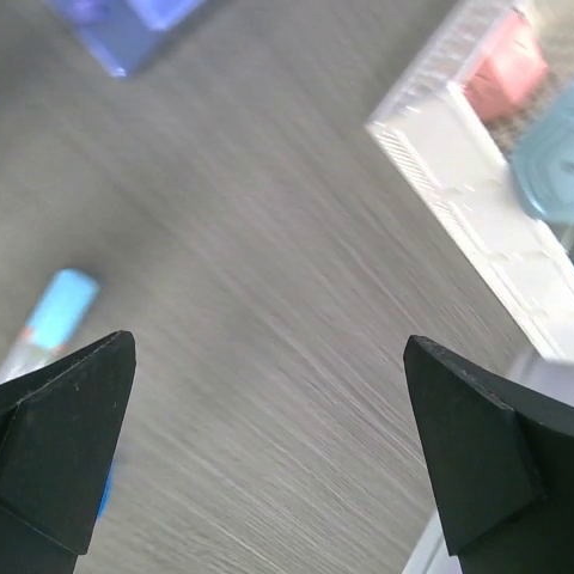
approach-axis distance from the jaw tips to the purple-blue bin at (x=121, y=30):
7.2 inches
left or right from the gripper to the purple-blue bin:
Left
